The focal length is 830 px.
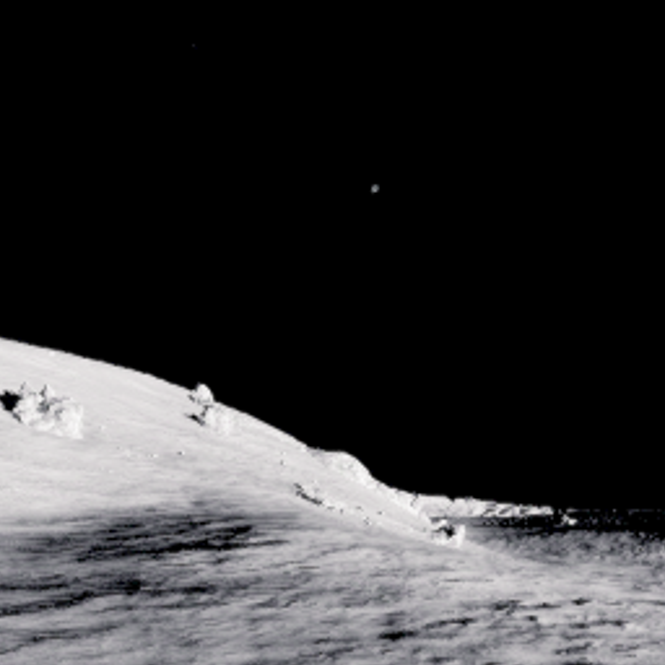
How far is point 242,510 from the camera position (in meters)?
44.1

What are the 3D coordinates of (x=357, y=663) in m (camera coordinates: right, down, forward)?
(0.34, 4.89, 11.54)

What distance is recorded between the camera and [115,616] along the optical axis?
1390 cm

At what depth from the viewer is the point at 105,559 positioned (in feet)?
74.2

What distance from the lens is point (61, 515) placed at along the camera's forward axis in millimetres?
37128

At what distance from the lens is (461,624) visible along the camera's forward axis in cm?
1527

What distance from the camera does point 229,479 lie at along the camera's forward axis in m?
58.5

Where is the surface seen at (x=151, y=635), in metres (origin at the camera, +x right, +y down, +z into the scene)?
(-2.93, 4.94, 12.58)

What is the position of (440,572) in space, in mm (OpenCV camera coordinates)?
(3021, 7081, 23389)

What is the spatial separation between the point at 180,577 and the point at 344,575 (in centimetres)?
440

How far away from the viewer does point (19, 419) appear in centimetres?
5764

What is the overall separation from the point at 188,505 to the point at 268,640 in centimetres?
3320

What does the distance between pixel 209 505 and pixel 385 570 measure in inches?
968

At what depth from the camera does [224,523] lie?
3586 centimetres

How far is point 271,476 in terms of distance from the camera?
2621 inches

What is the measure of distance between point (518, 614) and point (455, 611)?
58.4 inches
